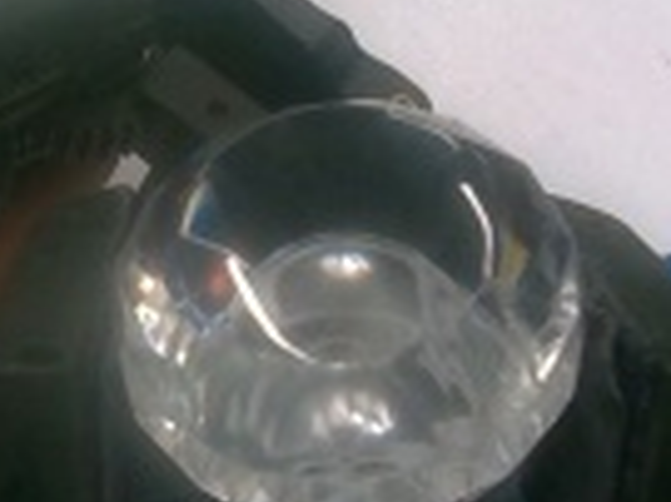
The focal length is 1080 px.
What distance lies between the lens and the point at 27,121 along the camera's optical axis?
146 mm

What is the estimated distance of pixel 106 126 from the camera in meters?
0.157

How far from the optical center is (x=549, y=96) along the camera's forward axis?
308 millimetres

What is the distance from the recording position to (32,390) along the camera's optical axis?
0.242 feet

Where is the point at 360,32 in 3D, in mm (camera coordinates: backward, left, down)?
(-321, -7, -65)

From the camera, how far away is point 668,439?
79mm

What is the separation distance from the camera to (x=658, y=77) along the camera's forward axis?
31.9cm

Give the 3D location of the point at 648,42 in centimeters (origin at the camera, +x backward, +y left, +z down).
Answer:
(-32.9, -9.1, -6.2)

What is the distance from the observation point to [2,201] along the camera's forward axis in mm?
154

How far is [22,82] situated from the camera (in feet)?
0.460

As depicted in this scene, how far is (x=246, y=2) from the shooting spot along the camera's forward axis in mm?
158
